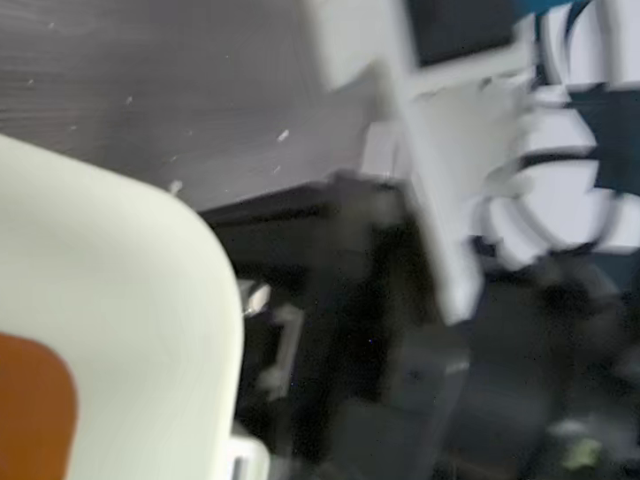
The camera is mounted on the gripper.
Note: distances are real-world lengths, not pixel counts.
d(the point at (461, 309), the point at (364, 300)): 2.3 cm.
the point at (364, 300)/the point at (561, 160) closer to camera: The point at (364, 300).
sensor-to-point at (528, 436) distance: 17.7 cm.
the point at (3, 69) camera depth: 15.5 cm.
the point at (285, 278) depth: 17.1 cm.
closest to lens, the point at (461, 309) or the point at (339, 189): The point at (461, 309).
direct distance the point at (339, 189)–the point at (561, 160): 63.1 cm.
